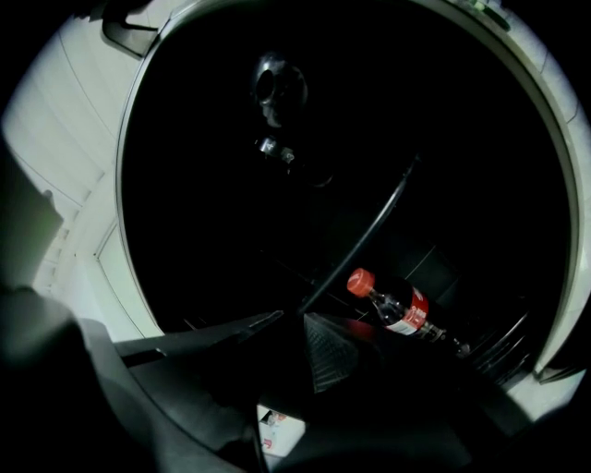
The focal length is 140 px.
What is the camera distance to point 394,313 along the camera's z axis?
12.9 cm

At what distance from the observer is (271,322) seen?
0.270 feet
